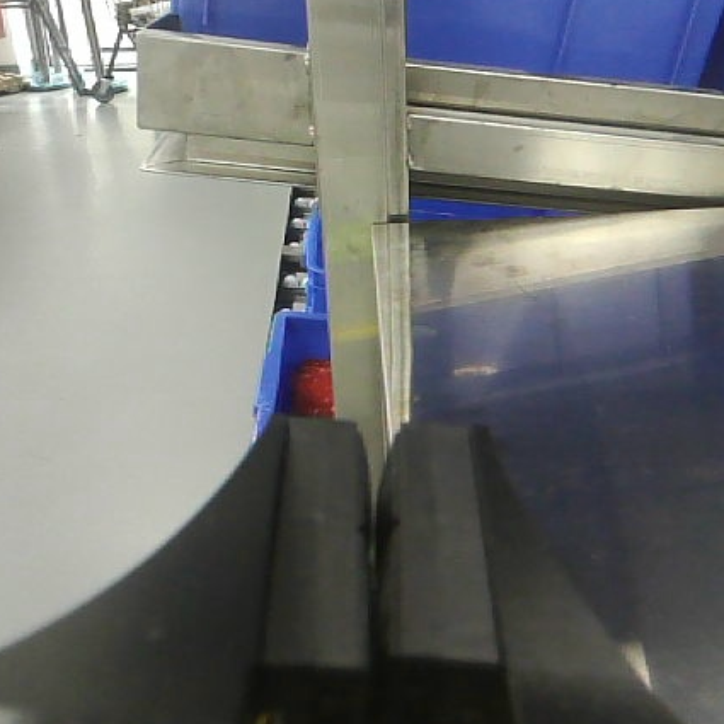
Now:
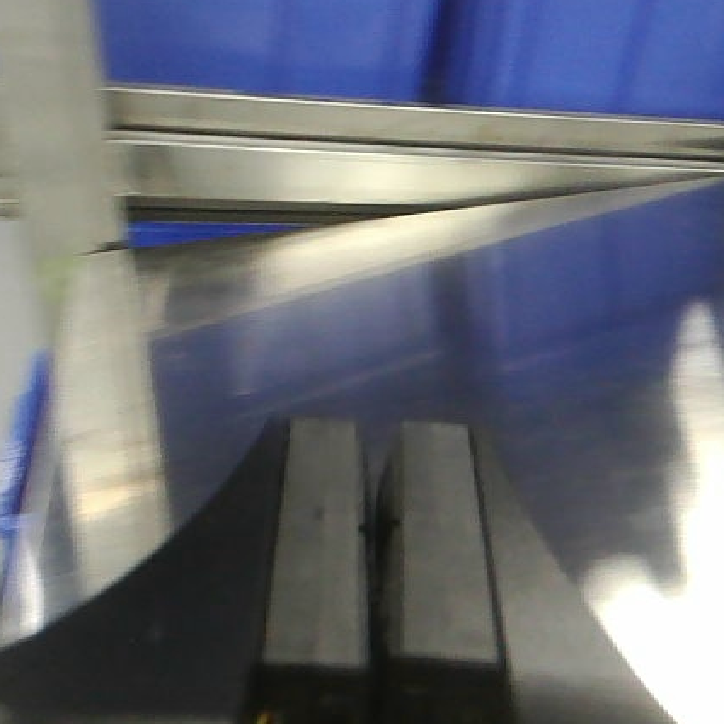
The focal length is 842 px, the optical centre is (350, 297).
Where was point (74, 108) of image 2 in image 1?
[378, 81]
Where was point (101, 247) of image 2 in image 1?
[392, 219]
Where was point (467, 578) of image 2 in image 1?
moved
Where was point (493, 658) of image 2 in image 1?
on the gripper
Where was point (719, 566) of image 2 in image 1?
out of view
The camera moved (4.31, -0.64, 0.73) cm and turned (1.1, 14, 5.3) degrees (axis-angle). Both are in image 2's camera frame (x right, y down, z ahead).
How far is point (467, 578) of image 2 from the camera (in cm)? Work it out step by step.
Same point in image 1: it moved, so can't triangulate
Depth by eye ≈ 8.3 cm
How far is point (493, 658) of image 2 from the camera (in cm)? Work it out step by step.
Same point in image 1: it moves with the camera, so can't triangulate
Depth by eye ≈ 7.4 cm
